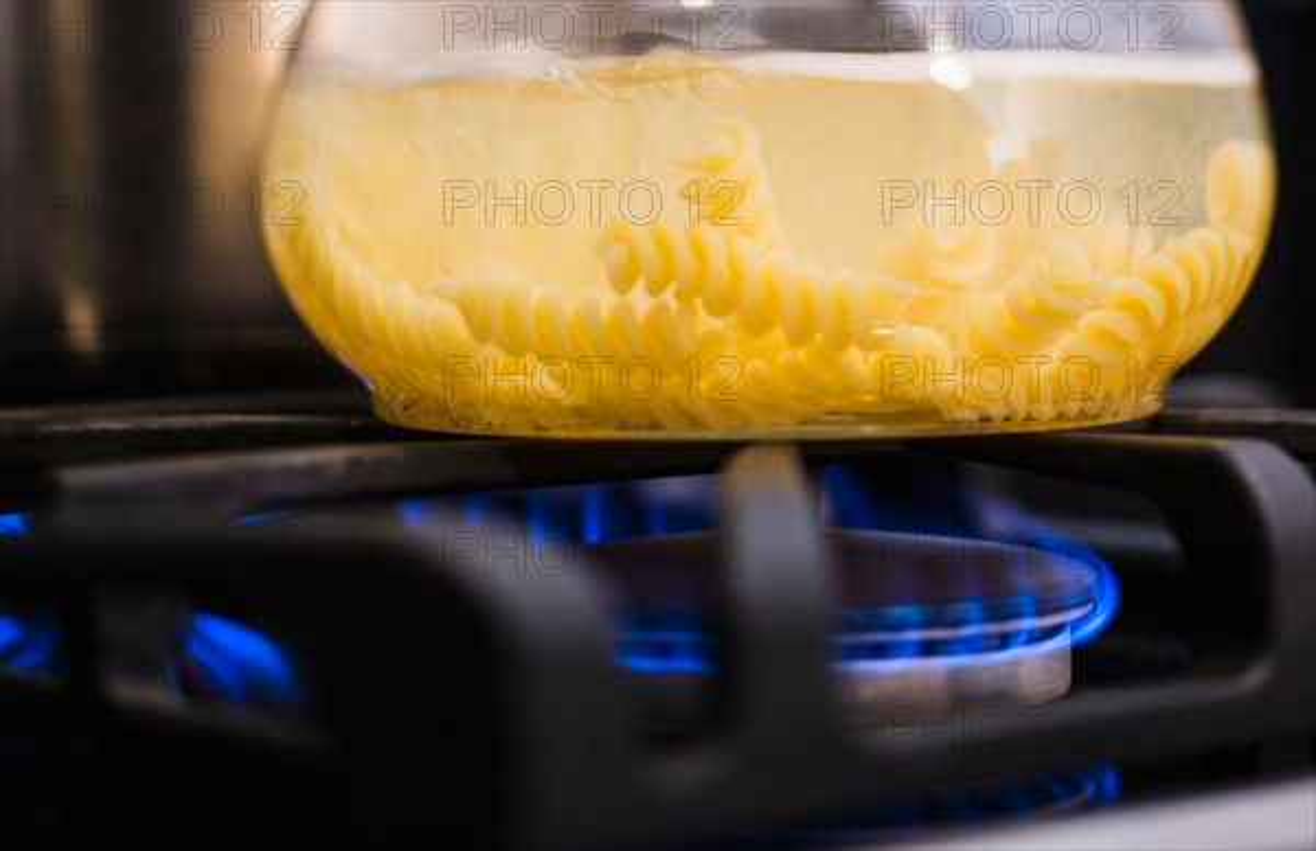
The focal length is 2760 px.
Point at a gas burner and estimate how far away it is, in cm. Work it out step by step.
Position in the image: (887, 619)
Endpoints: (619, 606), (1106, 623)
Span in pixels = √((1106 − 619)² + (623 − 606)²) = 487 px
Actual span ≈ 8.2 cm
Distance from the camera = focal length × actual span ÷ span in pixels = 2760 × 8.2 ÷ 487 = 46.5 cm
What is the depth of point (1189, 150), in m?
0.532
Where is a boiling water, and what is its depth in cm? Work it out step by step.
Position in the image: (773, 237)
Endpoints: (273, 246), (1264, 229)
Span in pixels = √((1264 − 273)² + (246 − 229)²) = 991 px
Actual span ≈ 17.8 cm
Distance from the camera = focal length × actual span ÷ span in pixels = 2760 × 17.8 ÷ 991 = 49.6 cm
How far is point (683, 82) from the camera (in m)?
0.490
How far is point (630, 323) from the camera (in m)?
0.482
